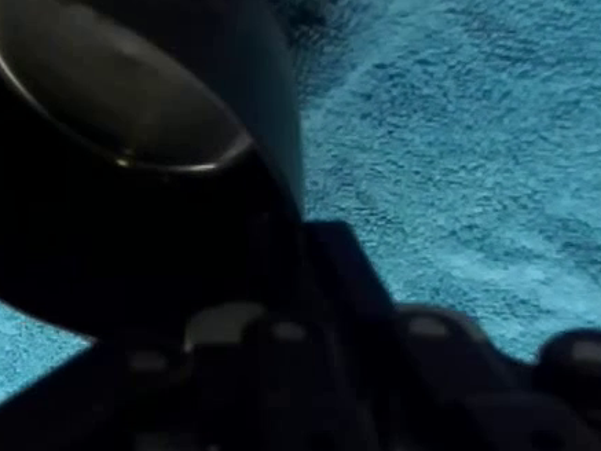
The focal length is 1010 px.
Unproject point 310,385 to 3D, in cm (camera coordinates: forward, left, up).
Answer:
(11.4, -0.1, -1.7)

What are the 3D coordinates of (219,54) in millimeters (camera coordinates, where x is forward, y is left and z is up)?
(155, 13, 26)

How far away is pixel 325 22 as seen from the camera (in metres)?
0.241

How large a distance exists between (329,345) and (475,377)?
0.056 feet

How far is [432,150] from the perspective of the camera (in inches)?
10.78

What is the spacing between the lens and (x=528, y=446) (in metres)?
0.103

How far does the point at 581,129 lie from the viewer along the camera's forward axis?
0.269 metres

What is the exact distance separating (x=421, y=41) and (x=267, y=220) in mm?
97

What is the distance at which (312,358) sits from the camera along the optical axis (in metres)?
0.122

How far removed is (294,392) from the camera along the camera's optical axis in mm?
110

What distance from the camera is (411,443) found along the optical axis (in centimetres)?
12.1

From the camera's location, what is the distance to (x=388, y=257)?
304mm

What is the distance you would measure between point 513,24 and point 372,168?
55mm
